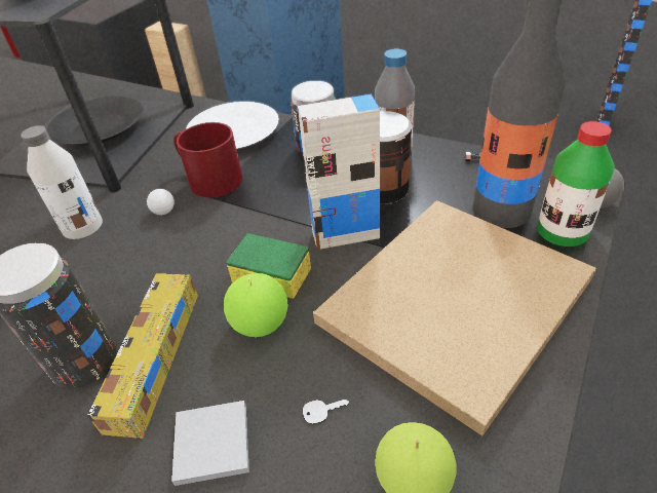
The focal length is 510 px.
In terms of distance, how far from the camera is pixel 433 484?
397 millimetres

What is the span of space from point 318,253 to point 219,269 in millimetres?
131

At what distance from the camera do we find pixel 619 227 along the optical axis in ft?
5.733

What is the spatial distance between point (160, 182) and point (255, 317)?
383 mm

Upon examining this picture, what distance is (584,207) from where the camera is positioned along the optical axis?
0.600 meters

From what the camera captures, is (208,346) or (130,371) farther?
(208,346)

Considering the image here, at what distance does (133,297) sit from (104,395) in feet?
0.553

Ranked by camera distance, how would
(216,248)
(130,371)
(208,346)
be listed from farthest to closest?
(216,248) > (208,346) > (130,371)

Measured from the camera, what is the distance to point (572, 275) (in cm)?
58.0

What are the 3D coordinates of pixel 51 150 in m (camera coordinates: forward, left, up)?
(0.647, 0.357, 0.124)

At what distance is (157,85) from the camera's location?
258.8 centimetres

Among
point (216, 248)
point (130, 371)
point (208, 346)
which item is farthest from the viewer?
point (216, 248)

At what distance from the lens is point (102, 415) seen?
18.49 inches

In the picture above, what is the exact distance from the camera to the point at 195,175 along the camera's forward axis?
74.4cm

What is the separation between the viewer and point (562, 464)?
0.452 meters

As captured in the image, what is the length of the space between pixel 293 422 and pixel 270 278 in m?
0.152

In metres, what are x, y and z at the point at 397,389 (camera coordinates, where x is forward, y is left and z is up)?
(0.515, -0.069, -0.144)

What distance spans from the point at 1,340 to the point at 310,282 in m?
0.373

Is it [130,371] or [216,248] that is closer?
[130,371]

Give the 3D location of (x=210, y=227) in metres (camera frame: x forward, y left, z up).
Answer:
(0.720, 0.168, 0.027)

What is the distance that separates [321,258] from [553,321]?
0.278 metres

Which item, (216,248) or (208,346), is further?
(216,248)

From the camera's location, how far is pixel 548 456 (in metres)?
0.458
